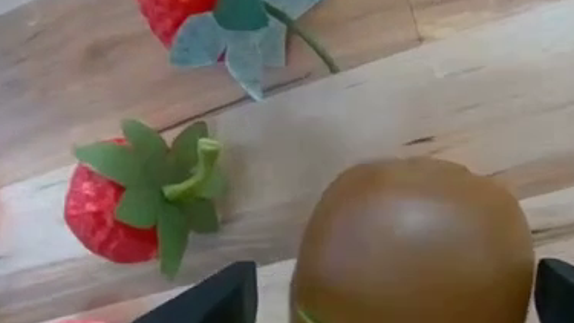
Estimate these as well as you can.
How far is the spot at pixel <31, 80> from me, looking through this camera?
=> 15.0cm
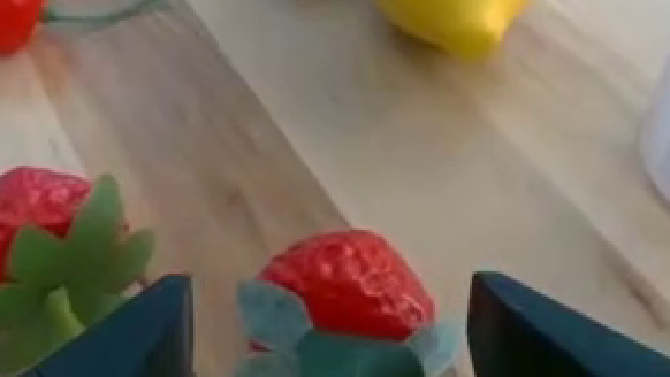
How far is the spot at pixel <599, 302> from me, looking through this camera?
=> 14.9cm
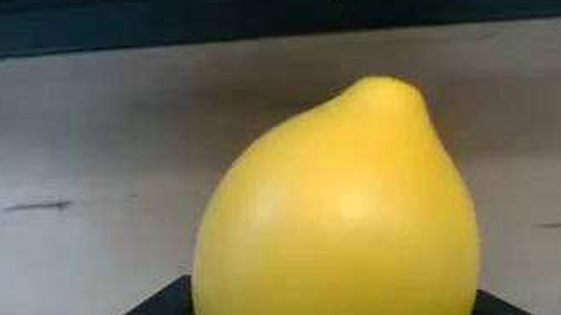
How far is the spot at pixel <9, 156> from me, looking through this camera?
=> 12.6cm
